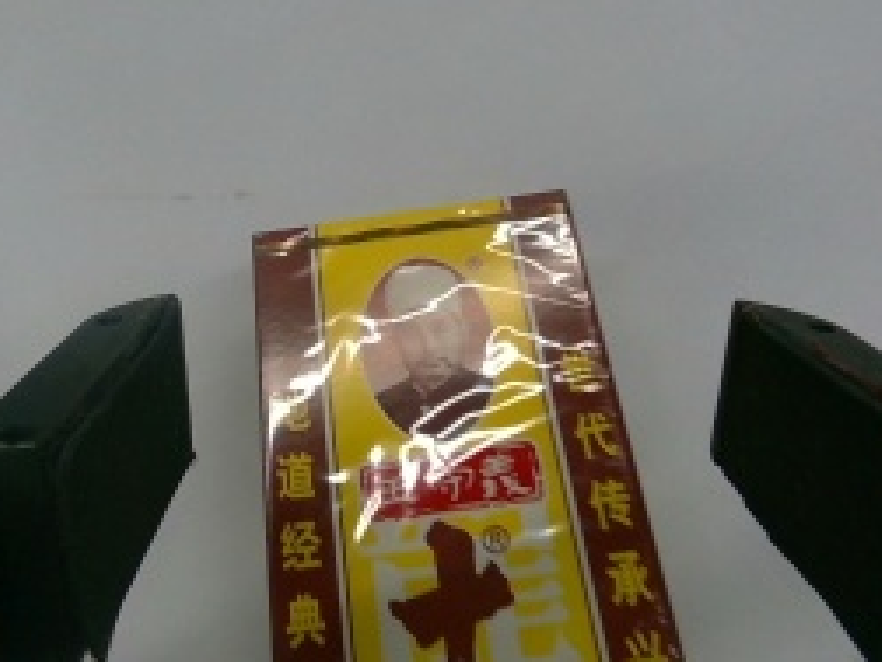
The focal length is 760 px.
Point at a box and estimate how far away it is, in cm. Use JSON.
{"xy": [470, 597], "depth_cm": 11.3}
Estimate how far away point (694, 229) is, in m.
0.16
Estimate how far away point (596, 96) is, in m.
0.18
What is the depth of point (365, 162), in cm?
17.8
